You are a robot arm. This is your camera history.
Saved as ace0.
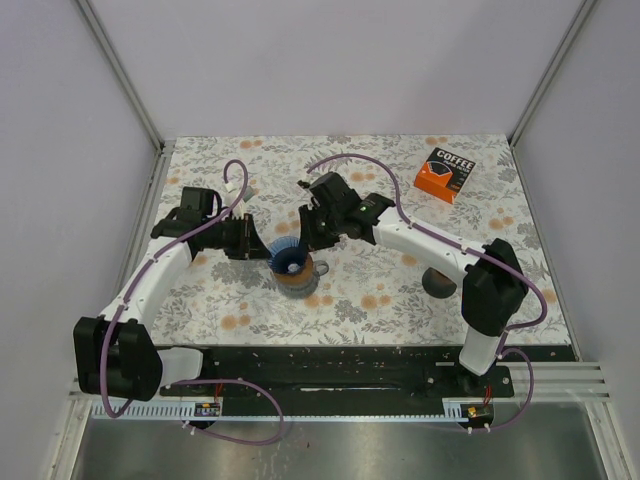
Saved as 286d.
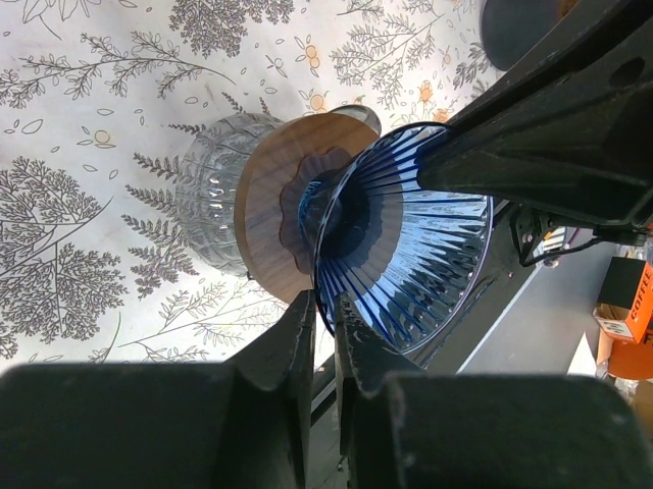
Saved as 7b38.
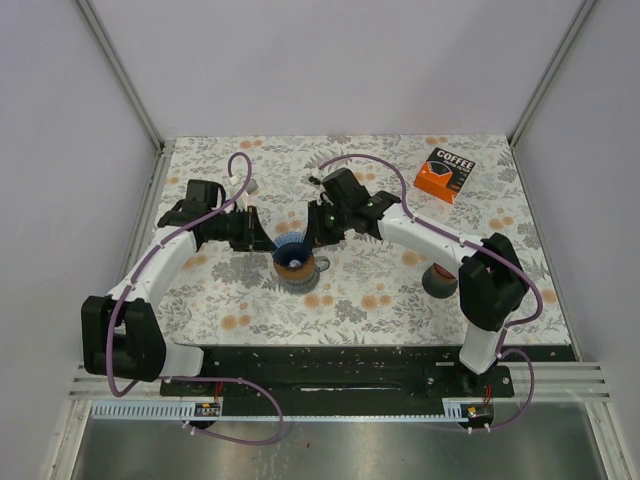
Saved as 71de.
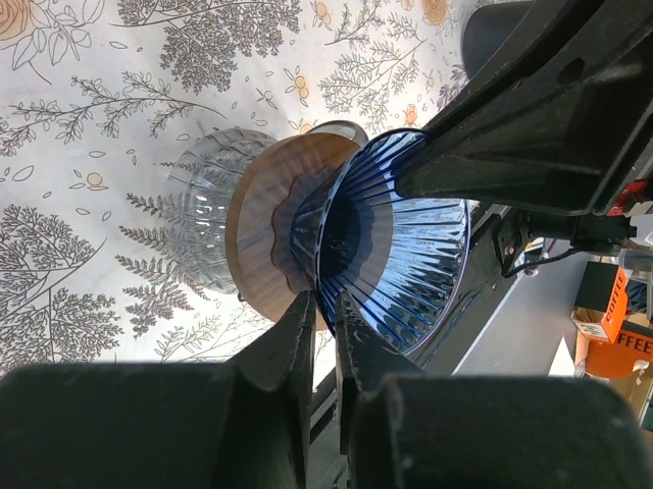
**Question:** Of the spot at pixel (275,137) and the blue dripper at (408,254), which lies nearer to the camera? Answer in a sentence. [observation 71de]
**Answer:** Between the spot at pixel (275,137) and the blue dripper at (408,254), the one that comes first in depth is the blue dripper at (408,254).

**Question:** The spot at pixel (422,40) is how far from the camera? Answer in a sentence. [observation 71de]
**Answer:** Measured from the camera, the spot at pixel (422,40) is 39.1 centimetres away.

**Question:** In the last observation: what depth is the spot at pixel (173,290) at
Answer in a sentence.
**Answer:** As far as I can tell, the spot at pixel (173,290) is 26.2 centimetres from the camera.

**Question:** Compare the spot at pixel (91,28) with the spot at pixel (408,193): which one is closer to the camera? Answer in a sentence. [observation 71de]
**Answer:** Of the spot at pixel (408,193) and the spot at pixel (91,28), the one nearer the lens is the spot at pixel (408,193).

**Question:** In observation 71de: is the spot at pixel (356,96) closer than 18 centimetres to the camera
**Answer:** No

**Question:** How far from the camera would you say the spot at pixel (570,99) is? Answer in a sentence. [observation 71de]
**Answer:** The spot at pixel (570,99) has a depth from the camera of 12.4 centimetres.

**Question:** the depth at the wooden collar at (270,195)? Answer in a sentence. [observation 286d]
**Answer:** Measured from the camera, the wooden collar at (270,195) is 17.8 centimetres away.

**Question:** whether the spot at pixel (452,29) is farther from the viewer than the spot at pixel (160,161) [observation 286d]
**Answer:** Yes

